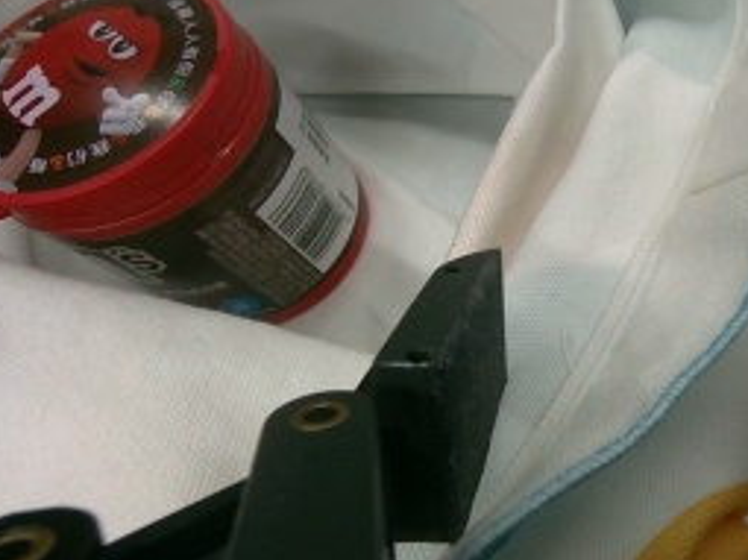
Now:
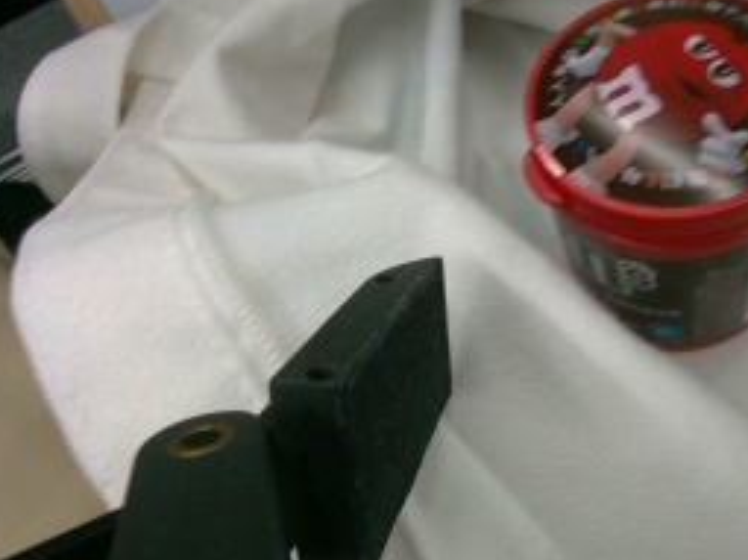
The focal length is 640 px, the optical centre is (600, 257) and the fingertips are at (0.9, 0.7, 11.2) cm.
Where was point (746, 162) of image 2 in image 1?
[145, 120]
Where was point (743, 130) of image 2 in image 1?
[140, 93]
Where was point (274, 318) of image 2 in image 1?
out of view
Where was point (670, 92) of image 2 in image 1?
[69, 79]
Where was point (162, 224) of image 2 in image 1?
out of view
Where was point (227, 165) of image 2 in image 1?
out of view
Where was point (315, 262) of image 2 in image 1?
out of view
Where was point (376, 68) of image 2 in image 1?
out of view
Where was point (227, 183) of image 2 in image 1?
out of view
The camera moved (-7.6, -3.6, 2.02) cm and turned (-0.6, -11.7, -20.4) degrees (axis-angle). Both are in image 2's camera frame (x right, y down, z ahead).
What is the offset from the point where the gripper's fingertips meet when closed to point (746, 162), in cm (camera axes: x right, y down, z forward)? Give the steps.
Same point in image 1: (145, 120)
Lens distortion: small
Without the rotation = (145, 120) rotated by (0.6, 11.7, 20.4) degrees = (382, 14)
Shift in x = 382 - 746 = -364 px
Pixels from centre = 382 - 600 = -218 px
Depth = (focal length * move right - pixels from centre * move ahead) / shift = (640 * (-7.6) - (-218) * 2.02) / (-364) = (-4864 - (-440.36)) / (-364) = -4423.64 / (-364) = 12.2 cm
Right of the camera = (x - centre x) * depth / focal length = (746 - 600) * 12.2 / 640 = 2.8 cm
Down from the camera = (y - centre y) * depth / focal length = (162 - 257) * 12.2 / 640 = -1.8 cm
From the fingertips = (right, down, depth) - fingertips = (2.8, -1.8, 12.2) - (0.9, 0.7, 11.2) = (1.9, -2.5, 1.0) cm
Between the fingers? no
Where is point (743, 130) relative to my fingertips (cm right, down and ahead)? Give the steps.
Same point in image 1: (140, 93)
Lens distortion: small
Without the rotation = (140, 93) rotated by (0.6, 11.7, 20.4) degrees = (386, -11)
Shift in x = 386 - 743 = -357 px
Pixels from centre = 386 - 600 = -214 px
Depth = (focal length * move right - pixels from centre * move ahead) / shift = (640 * (-7.6) - (-214) * 2.02) / (-357) = (-4864 - (-432.28)) / (-357) = -4431.72 / (-357) = 12.4 cm
Right of the camera = (x - centre x) * depth / focal length = (743 - 600) * 12.4 / 640 = 2.8 cm
Down from the camera = (y - centre y) * depth / focal length = (130 - 257) * 12.4 / 640 = -2.5 cm
From the fingertips = (right, down, depth) - fingertips = (2.8, -2.5, 12.4) - (0.9, 0.7, 11.2) = (1.9, -3.2, 1.2) cm
Between the fingers? no
